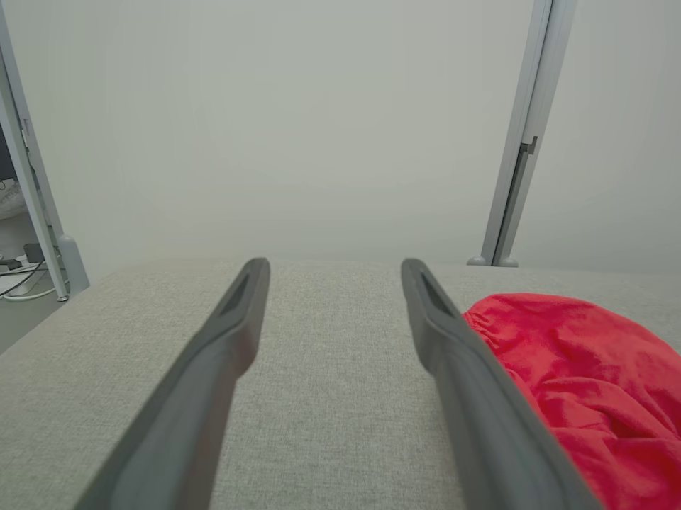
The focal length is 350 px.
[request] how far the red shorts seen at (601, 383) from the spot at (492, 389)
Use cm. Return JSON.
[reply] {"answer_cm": 22.5}
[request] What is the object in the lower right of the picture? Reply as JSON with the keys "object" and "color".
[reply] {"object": "crumpled cloth", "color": "red"}
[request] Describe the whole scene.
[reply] Two grey gripper fingers reach forward over a surface covered in light grey fabric, with a rumpled red cloth lying to the right. Behind the surface stand plain white panels with metal posts. A bit of floor with some cables shows at the far left.
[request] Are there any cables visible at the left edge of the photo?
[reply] Yes, there are cables visible at the left edge.
